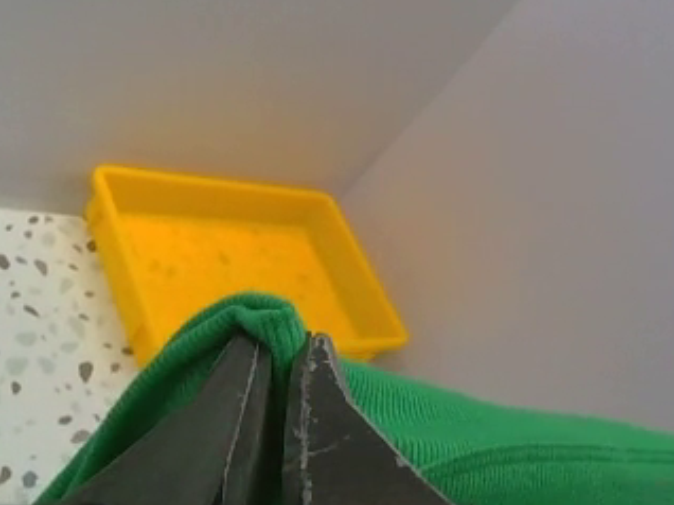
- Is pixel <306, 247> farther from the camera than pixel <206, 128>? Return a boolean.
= True
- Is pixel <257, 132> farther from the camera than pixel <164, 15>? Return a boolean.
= True
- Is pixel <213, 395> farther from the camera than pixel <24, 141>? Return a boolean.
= False
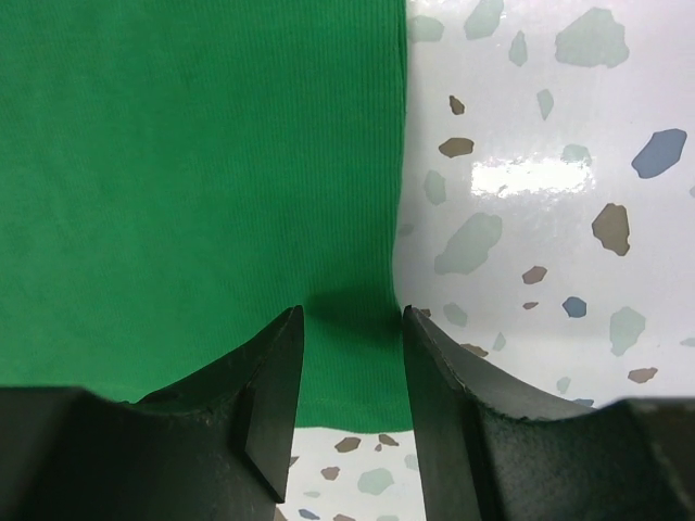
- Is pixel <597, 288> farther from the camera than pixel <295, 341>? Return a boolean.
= True
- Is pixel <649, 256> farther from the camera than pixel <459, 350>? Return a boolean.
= True
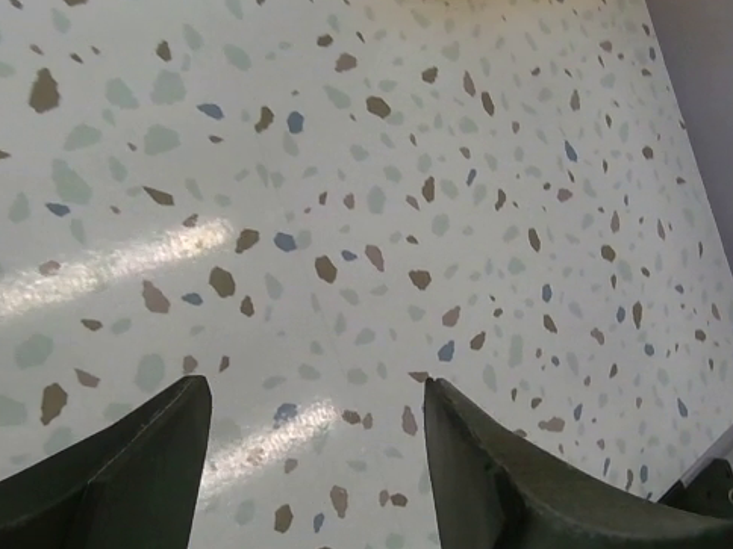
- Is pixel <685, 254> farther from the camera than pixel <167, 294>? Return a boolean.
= True
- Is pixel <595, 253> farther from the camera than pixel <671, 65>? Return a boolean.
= False
